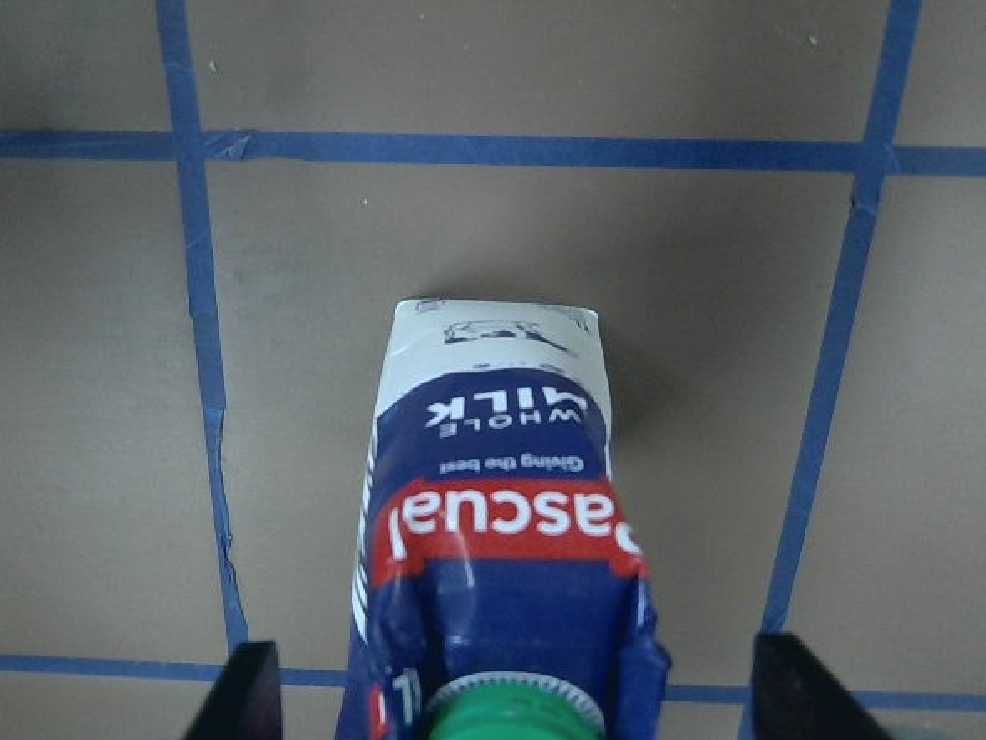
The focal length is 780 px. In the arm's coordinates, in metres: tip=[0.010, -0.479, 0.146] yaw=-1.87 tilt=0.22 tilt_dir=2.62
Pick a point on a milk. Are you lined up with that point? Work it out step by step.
Milk: at (493, 474)
Spot straight below the gripper: (502, 397)
Error right in the picture ≈ -0.004 m
Error up in the picture ≈ 0.044 m, after correcting for the viewing angle (in raw pixels, the point is below the landing spot)
Picture right, in the arm's axes = (cos(yaw), sin(yaw)) = (cos(-1.87), sin(-1.87)) = (-0.295, -0.956)
Picture up, in the arm's axes = (-sin(yaw), cos(yaw)) = (0.956, -0.295)
Move = error right × picture right + error up × picture up = -0.004 × (-0.295, -0.956) + 0.044 × (0.956, -0.295) = (0.043, -0.009) m
New position = tip + move = (0.010, -0.479) + (0.043, -0.009) = (0.053, -0.488) m
Distance to move = √(0.043² + (-0.009)²) = 0.044 m
Lined up (within 0.02 m)? 0.044 ≥ 0.02, so no
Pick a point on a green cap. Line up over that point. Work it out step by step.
Green cap: at (513, 729)
Spot straight below the gripper: (502, 397)
Error right in the picture ≈ -0.001 m
Error up in the picture ≈ 0.016 m, after correcting for the viewing angle (in raw pixels, the point is below the landing spot)
Picture right, in the arm's axes = (cos(yaw), sin(yaw)) = (cos(-1.87), sin(-1.87)) = (-0.295, -0.956)
Picture up, in the arm's axes = (-sin(yaw), cos(yaw)) = (0.956, -0.295)
Move = error right × picture right + error up × picture up = -0.001 × (-0.295, -0.956) + 0.016 × (0.956, -0.295) = (0.016, -0.004) m
New position = tip + move = (0.010, -0.479) + (0.016, -0.004) = (0.026, -0.483) m
Distance to move = √(0.016² + (-0.004)²) = 0.016 m
Lined up to begin with (within 0.02 m)? 0.016 < 0.02, so yes
